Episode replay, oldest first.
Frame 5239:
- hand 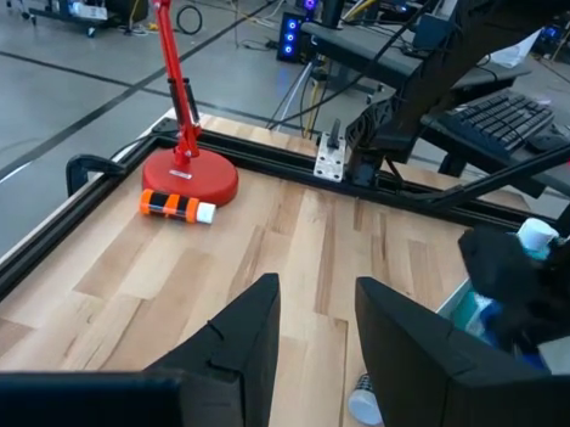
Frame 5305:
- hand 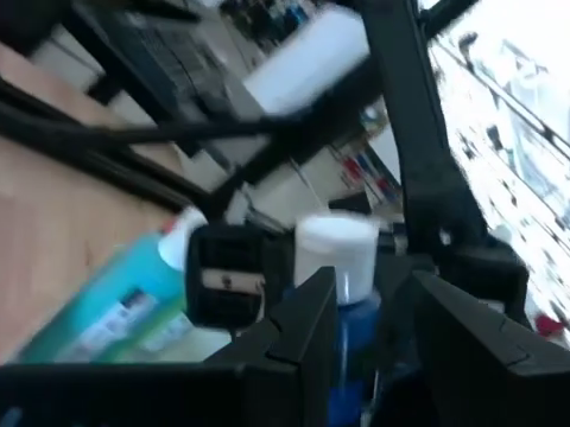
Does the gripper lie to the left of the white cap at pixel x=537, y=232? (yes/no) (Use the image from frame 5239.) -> yes
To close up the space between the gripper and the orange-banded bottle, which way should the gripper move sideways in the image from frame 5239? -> left
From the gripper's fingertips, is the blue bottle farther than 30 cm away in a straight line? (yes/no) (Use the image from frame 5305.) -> no
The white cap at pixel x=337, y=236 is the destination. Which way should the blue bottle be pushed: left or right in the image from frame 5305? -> right
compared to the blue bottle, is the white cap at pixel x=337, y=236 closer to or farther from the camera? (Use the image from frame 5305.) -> closer
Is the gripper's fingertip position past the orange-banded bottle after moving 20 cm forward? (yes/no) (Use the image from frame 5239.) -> no
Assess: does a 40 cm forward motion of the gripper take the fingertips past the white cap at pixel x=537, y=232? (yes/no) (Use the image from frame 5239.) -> yes
